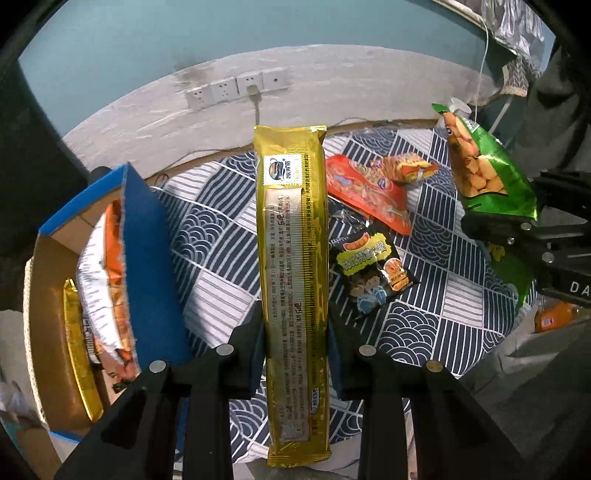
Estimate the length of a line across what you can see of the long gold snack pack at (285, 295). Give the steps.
Actual size ≈ 3.0 cm
Edge pixels: (261, 296), (328, 295)
Size in pixels = √((328 - 261)² + (296 - 295)²) = 67 px
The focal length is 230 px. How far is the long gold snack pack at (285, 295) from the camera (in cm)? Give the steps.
Distance from the camera = focal length × actual size / size in pixels = 230 × 3.0 / 67 = 10.3 cm
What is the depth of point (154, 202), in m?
0.259
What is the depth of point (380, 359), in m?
0.071
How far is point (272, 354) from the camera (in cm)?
9.5
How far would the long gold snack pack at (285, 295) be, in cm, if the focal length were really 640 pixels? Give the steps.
Distance from the camera = focal length × actual size / size in pixels = 640 × 3.0 / 67 = 28.7 cm
